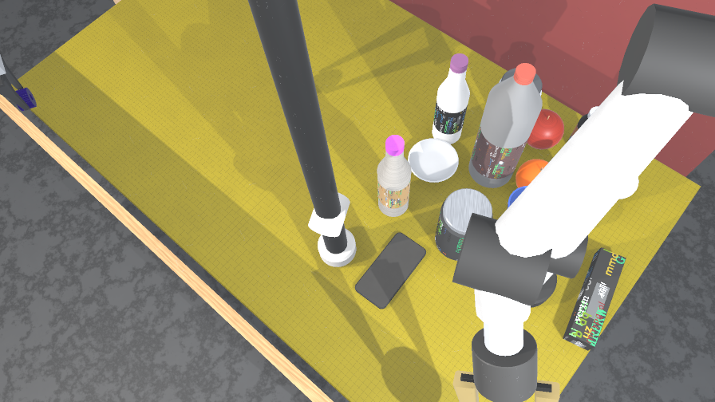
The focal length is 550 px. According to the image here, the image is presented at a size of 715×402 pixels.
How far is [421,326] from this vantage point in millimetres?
985

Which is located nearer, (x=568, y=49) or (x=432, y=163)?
(x=432, y=163)

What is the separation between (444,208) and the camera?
92.6cm

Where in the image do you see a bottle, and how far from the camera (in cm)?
(505, 128), 90.0 cm

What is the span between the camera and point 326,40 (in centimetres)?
127.3

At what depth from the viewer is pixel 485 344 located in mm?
643

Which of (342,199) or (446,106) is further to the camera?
(446,106)

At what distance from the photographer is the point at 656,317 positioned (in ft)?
5.258

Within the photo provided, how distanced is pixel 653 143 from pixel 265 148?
81.5 cm

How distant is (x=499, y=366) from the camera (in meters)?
0.617

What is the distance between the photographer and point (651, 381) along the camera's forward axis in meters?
1.529

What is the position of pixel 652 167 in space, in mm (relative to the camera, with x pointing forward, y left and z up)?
(1096, -588, 68)

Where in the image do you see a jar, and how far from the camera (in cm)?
(459, 219), 91.6 cm

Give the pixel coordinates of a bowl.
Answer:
(433,160)

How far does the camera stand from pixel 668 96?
17.93 inches

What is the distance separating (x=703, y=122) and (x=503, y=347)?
0.982 m

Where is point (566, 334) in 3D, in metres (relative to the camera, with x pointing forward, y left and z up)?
(0.950, -0.361, -0.231)

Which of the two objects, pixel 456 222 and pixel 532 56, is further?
pixel 532 56

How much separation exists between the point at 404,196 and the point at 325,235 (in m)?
0.185

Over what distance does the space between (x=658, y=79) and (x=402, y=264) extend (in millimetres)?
641
